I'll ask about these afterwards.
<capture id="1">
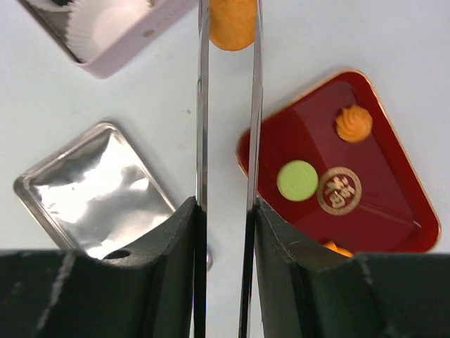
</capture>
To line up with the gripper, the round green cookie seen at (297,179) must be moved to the left in this image.
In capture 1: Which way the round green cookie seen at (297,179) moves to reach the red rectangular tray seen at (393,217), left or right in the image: right.
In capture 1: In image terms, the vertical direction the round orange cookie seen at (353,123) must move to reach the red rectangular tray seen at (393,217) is down.
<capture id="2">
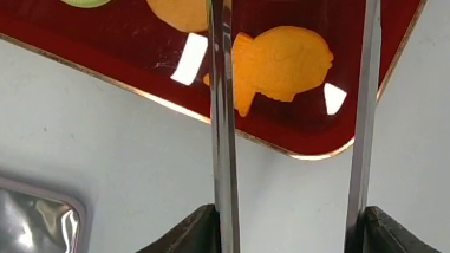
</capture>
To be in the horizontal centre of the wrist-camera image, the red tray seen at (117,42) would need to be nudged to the right.
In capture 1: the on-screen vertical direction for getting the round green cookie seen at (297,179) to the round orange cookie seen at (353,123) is up
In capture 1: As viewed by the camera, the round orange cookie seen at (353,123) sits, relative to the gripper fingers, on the right.
